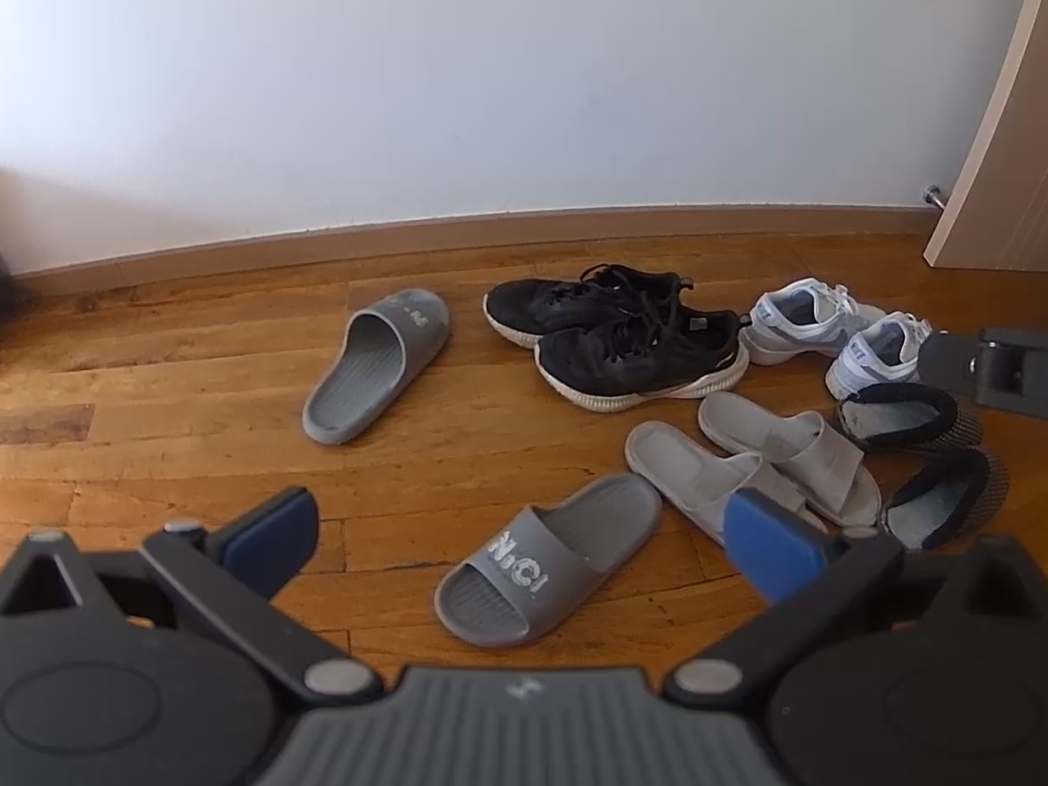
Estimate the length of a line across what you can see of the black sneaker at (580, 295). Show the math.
Real size ≈ 21.3 cm
Edges: (490, 324), (651, 273)
Apparent size = √((651 − 490)² + (324 − 273)²) = 169 px
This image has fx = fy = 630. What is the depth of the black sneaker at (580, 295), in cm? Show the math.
Distance = focal length × real size ÷ apparent size = 630 × 21.3 ÷ 169 = 79.4 cm
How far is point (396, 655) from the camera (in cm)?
52.3
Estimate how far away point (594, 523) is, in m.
0.628
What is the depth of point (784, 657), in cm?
6.3
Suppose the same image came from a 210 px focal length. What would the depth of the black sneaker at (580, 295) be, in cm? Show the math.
Distance = focal length × real size ÷ apparent size = 210 × 21.3 ÷ 169 = 26.5 cm
